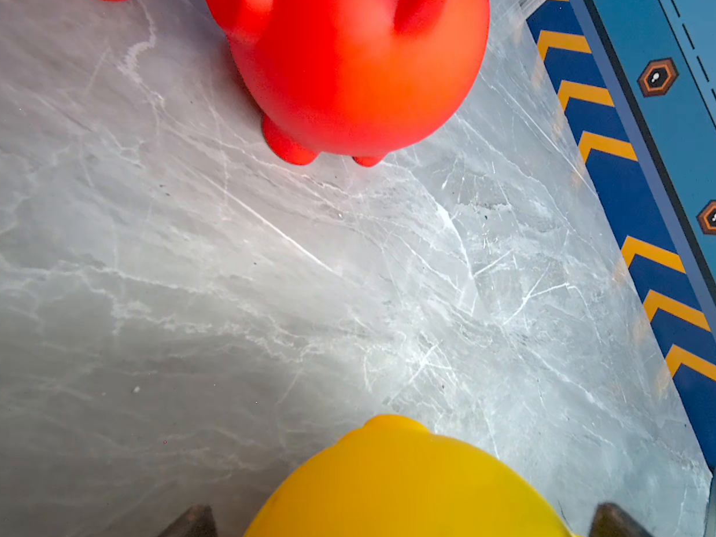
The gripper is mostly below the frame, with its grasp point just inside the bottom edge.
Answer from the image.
Query: What's the depth of the red piggy bank in this frame? Tell me briefly.
Result: Looks like 12.4 cm.
Query: teleop check: sideways distance from claw to the red piggy bank? Answer in a sentence.
Result: I'd say 1.5 cm to the left.
